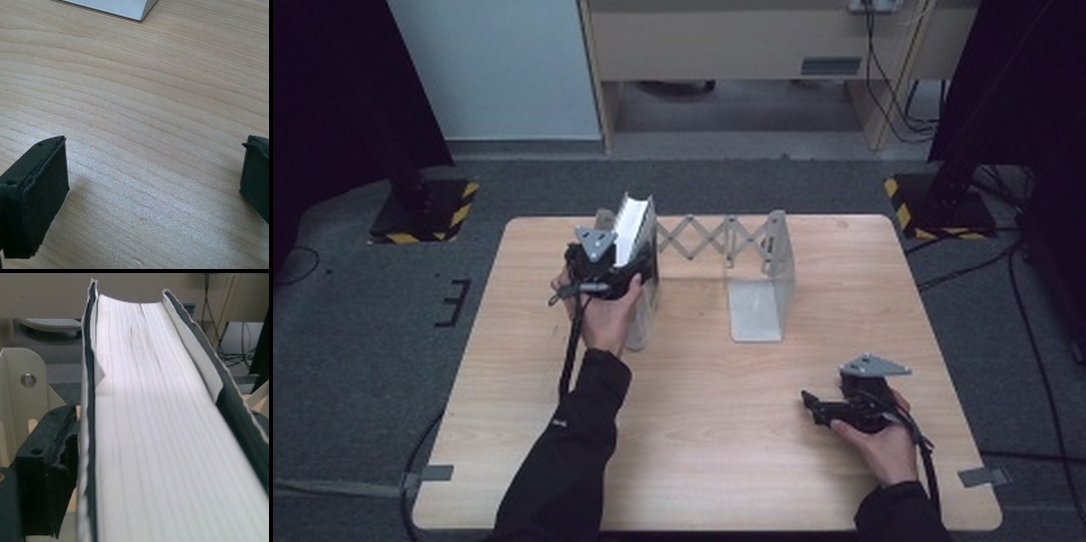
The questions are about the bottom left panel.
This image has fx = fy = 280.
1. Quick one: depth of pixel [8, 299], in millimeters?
1283mm
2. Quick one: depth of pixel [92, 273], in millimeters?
1286mm
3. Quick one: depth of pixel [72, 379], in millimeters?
1582mm
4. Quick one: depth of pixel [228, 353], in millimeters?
1799mm
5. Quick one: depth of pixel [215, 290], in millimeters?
1423mm
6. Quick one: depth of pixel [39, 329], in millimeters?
1843mm
